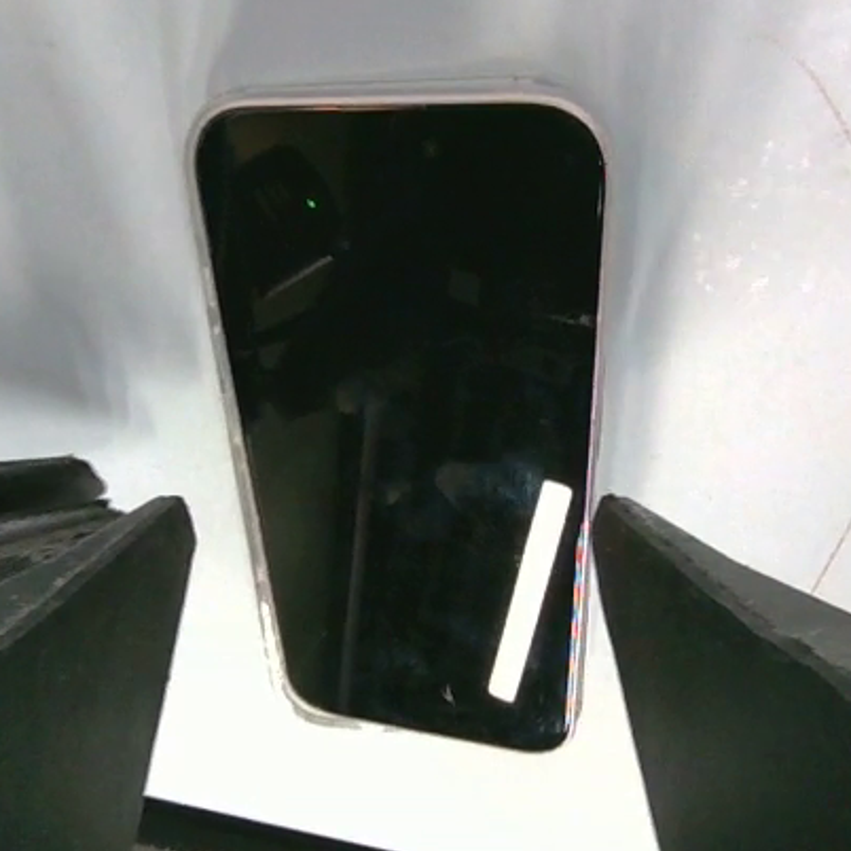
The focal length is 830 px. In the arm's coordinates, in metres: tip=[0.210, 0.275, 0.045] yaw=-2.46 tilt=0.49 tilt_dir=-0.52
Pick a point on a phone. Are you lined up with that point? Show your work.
Phone: pixel (409, 420)
Going straight down, the gripper lands at: (407, 446)
Gap right in the image ≈ 0.001 m
Gap up in the image ≈ 0.006 m
Image right, in the arm's axes = (cos(yaw), sin(yaw)) = (cos(-2.46), sin(-2.46)) = (-0.777, -0.630)
Image up, in the arm's axes = (-sin(yaw), cos(yaw)) = (0.630, -0.777)
Move = gap right * image right + gap up * image up = 0.001 * (-0.777, -0.630) + 0.006 * (0.630, -0.777) = (0.003, -0.005) m
New position = tip + move = (0.210, 0.275) + (0.003, -0.005) = (0.213, 0.270) m
Distance to move = sqrt(0.003^2 + (-0.005)^2) = 0.006 m
Lined up (within 0.02 m)? 0.006 < 0.02, so yes
